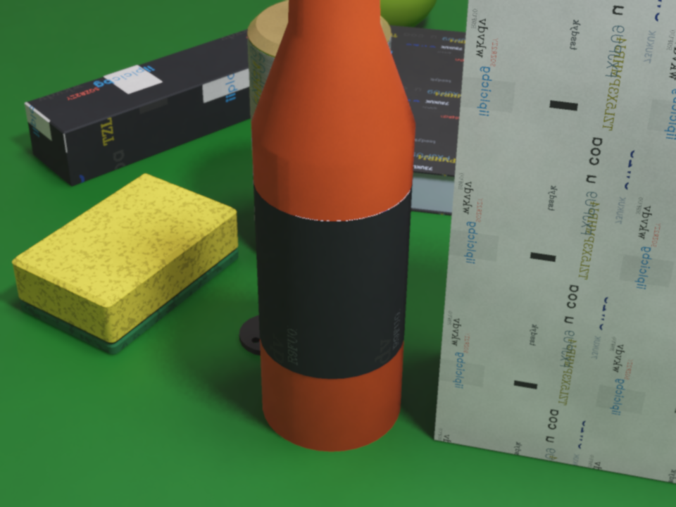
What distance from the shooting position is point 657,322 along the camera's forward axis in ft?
1.40

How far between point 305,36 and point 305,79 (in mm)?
14

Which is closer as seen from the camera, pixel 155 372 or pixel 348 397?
pixel 348 397

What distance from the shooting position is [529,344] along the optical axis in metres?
0.45

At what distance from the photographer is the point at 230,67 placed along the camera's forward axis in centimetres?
68.9

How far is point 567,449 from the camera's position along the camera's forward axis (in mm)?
473

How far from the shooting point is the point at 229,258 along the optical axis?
58.5 cm

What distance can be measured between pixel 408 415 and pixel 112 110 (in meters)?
0.26

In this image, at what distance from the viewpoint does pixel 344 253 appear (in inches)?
16.71

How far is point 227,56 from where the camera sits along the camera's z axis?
701 millimetres

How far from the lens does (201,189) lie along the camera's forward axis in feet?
2.12

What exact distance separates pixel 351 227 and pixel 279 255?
1.26 inches

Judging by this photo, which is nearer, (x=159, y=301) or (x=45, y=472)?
(x=45, y=472)

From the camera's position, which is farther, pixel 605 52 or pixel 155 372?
pixel 155 372

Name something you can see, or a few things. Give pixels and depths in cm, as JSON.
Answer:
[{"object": "sponge", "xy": [127, 262], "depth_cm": 53.8}]

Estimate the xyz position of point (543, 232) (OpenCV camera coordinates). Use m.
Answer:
(0.073, -0.007, 0.417)

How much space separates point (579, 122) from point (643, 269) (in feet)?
0.21

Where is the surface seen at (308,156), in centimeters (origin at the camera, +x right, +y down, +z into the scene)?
(-1.0, -3.3, 40.3)
